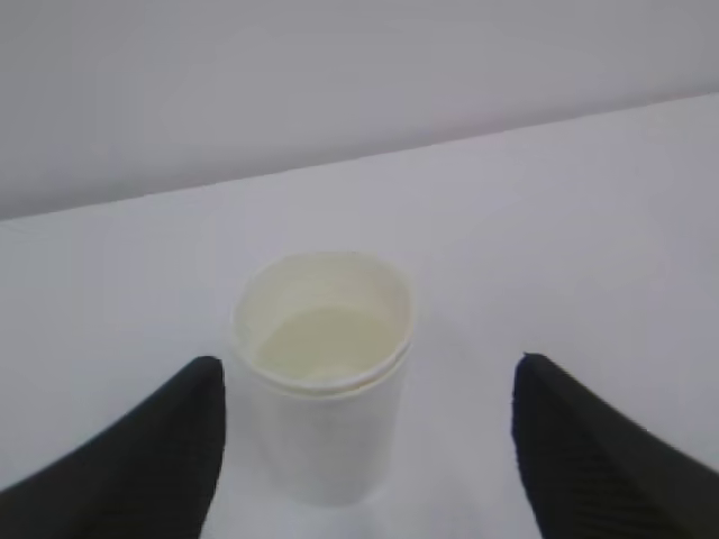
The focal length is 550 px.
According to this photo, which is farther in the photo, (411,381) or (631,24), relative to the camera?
(631,24)

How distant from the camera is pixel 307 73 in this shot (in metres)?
0.44

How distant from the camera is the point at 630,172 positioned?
1.452ft

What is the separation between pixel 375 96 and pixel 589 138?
0.639 feet

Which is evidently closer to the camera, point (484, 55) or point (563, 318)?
point (563, 318)

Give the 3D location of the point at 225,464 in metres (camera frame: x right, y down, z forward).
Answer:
(-0.058, 0.092, 0.240)

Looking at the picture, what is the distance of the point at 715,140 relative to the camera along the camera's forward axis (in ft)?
1.59

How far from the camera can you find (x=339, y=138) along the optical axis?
48.9 cm

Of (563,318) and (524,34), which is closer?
(563,318)

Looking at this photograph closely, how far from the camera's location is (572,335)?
0.980 feet

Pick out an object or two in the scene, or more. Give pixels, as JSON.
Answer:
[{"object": "cup", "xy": [324, 372]}]

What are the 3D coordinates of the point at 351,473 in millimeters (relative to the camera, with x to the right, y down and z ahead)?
(-3, 84, 211)

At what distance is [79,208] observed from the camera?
42.0 cm

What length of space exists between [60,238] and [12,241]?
0.03m

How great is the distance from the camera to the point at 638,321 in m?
0.30

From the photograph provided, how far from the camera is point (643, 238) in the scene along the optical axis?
0.37 m

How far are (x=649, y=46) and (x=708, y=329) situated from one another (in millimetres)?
342

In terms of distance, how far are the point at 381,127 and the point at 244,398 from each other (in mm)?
300
